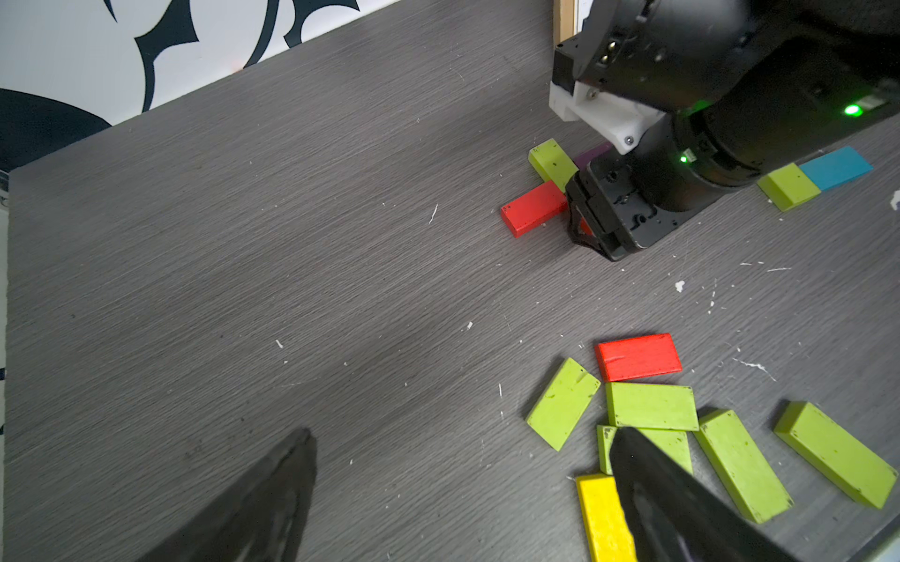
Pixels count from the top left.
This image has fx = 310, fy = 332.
How far must the arm move sideways so the gripper is aligned with the lime green block at (757, 492)?
A: 204 millimetres left B: 204 millimetres right
B
Find the left/right offset of the red block at (635, 358) relative to the tips of the gripper.
A: 142 millimetres right B: 142 millimetres left
A
Which vertical way does the arm shift, in its camera's picture, to aim straight at the lime green block at (757, 492)?
A: up B: down
B
